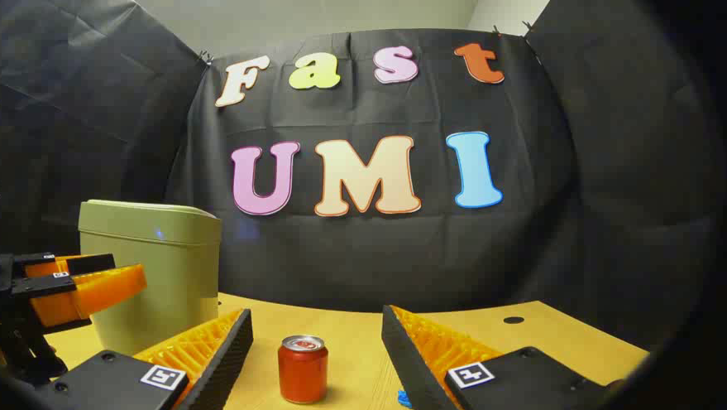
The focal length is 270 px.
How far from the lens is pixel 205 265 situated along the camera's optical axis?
0.976 feet

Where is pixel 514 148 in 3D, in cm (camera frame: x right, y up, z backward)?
(57.6, 23.8, -89.2)

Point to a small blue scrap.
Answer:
(404, 398)

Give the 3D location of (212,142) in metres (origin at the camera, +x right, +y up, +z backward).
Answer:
(-0.658, 0.327, -1.052)

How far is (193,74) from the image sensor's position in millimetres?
1114

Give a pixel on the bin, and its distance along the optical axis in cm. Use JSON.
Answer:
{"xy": [158, 272], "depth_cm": 23.3}

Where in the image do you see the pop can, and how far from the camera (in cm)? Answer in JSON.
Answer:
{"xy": [303, 370], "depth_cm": 25.7}

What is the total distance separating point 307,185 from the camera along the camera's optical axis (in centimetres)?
95.6

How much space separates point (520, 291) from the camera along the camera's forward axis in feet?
2.553

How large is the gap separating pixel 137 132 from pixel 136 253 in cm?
100.3

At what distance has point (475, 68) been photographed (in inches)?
39.77

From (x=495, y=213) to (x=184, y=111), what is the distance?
4.837 feet

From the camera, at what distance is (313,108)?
3.450 feet

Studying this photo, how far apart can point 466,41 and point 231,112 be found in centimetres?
124.1

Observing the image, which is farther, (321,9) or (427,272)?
(321,9)

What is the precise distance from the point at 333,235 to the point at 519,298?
0.708 metres

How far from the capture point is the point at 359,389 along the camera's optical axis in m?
0.318

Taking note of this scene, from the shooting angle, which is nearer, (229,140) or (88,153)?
(88,153)

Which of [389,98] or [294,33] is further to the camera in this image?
[294,33]

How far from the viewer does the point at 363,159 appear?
95.5 centimetres
